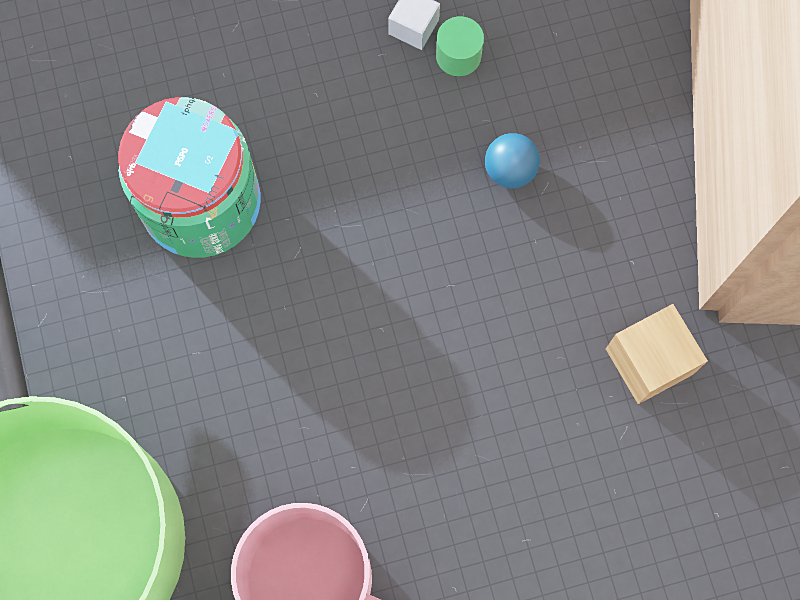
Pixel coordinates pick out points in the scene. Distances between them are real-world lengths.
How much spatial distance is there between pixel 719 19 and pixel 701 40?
0.181 ft

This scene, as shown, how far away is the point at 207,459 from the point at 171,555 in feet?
0.299

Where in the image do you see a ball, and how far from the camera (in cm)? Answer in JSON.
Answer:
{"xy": [512, 160], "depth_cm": 93.3}

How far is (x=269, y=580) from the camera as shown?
0.891 metres

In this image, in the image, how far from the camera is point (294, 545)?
89.7 centimetres

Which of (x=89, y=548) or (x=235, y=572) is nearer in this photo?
(x=235, y=572)

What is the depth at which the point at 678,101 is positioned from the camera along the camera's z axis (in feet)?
3.235

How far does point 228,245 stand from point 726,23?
1.241 ft

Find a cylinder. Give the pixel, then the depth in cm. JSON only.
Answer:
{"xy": [459, 46], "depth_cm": 96.5}

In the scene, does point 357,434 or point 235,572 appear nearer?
point 235,572

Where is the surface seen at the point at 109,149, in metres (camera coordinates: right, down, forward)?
(-0.216, -0.112, 0.976)

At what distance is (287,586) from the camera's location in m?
0.890

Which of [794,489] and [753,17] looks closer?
[753,17]

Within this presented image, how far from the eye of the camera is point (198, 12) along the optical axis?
100.5cm

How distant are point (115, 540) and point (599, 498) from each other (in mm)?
335

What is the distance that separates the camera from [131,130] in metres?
0.874

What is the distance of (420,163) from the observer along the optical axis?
0.973 meters

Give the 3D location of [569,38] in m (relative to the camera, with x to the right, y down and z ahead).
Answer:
(0.129, -0.200, 0.999)

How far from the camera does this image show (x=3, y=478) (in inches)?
35.76
